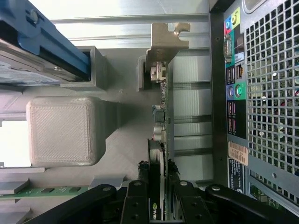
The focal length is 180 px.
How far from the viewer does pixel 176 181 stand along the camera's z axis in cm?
11.4

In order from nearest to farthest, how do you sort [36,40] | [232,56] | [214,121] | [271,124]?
[36,40] < [271,124] < [232,56] < [214,121]

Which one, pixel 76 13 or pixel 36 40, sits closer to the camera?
pixel 36 40

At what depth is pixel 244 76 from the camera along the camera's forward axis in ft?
0.549

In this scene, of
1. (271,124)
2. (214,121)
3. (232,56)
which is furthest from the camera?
(214,121)

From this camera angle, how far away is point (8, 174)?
206 millimetres

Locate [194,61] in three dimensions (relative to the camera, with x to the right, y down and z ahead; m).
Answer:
(0.054, -0.063, 0.218)

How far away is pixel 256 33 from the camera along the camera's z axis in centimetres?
14.9

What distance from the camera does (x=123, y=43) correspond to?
21.4 centimetres

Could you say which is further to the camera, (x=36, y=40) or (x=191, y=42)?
(x=191, y=42)

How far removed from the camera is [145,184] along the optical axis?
10.6 centimetres

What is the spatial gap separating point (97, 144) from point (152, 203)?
0.271 feet

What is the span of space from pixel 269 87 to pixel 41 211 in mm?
268

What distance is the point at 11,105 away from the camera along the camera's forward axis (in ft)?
0.672

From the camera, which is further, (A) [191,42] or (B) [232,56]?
(A) [191,42]

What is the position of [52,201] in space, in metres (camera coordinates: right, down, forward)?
(-0.114, 0.103, 0.214)

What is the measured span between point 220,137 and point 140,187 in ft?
0.451

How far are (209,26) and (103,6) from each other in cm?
12.4

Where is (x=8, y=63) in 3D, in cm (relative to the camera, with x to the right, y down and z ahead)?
(-8.1, -2.9, 10.5)

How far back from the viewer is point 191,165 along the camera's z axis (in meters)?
0.224

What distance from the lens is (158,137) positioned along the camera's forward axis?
156 mm

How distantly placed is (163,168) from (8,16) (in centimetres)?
12.1

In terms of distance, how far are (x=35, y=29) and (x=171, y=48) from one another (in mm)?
67
